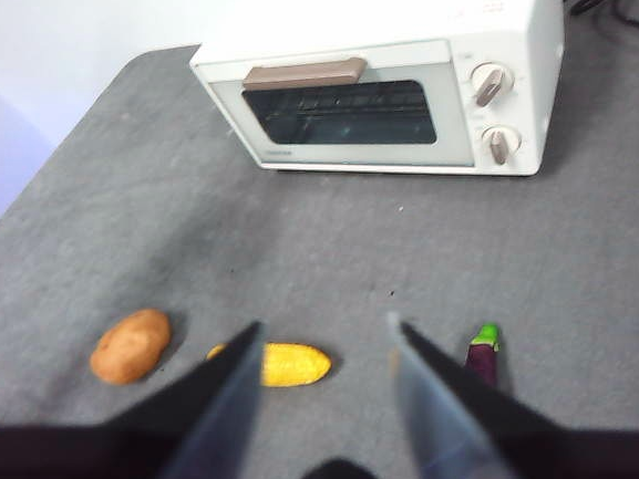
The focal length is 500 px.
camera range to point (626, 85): 56 cm
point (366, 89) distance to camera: 51 cm
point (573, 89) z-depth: 59 cm
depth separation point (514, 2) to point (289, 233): 22 cm
